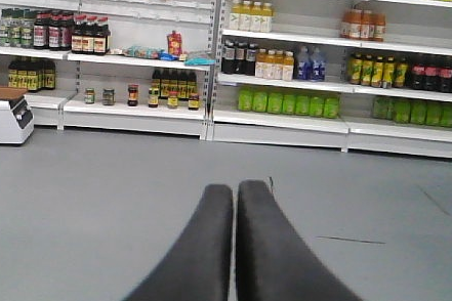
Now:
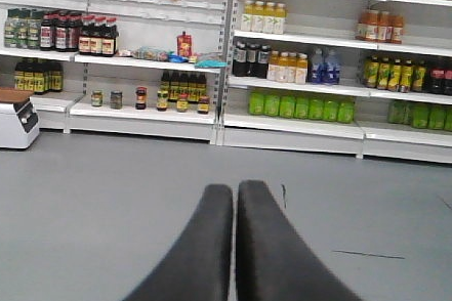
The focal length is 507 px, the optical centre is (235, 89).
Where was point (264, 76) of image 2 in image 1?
[252, 73]
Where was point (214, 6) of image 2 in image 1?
[203, 6]
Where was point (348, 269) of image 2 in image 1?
[331, 253]
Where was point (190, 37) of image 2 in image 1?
[179, 36]
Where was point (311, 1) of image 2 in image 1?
[296, 1]
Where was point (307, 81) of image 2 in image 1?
[294, 78]
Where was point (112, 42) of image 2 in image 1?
[104, 41]
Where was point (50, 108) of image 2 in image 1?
[44, 105]
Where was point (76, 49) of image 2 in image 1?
[68, 48]
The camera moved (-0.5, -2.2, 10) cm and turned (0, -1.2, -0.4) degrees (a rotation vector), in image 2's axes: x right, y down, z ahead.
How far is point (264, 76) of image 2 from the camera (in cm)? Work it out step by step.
Same point in image 1: (252, 73)
Lens distortion: small
Without the rotation = (252, 73) rotated by (0, 1.2, 0.4) degrees = (263, 73)
Disparity in y = 73 - 76 = -3 px, too small to triangulate
Depth ≈ 305.1 cm
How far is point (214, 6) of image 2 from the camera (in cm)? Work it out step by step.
Same point in image 1: (203, 6)
Lens distortion: small
Without the rotation = (203, 6) rotated by (0, 1.2, 0.4) degrees = (214, 6)
Disparity in x = 214 - 214 = 0 px, too small to triangulate
Depth ≈ 324.8 cm
